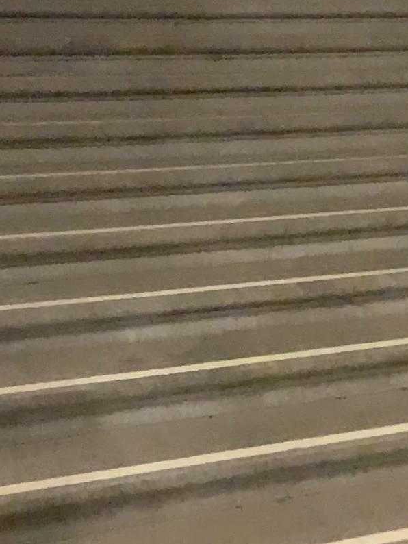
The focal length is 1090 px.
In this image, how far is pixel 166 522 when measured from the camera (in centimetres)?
280

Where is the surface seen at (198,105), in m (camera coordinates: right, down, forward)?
(-0.02, -0.69, 4.54)

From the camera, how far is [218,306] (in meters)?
3.52

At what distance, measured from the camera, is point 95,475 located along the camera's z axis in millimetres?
2891

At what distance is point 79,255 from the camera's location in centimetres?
368

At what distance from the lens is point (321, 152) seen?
438 cm

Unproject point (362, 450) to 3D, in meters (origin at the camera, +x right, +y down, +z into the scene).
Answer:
(0.44, 0.50, 3.03)

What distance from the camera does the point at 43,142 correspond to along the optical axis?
13.6 feet

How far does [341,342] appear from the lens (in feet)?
11.2

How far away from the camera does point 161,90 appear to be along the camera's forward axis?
4588 millimetres

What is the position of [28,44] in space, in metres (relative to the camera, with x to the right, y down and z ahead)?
(-0.73, -0.95, 4.63)

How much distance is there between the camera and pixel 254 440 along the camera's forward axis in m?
3.03
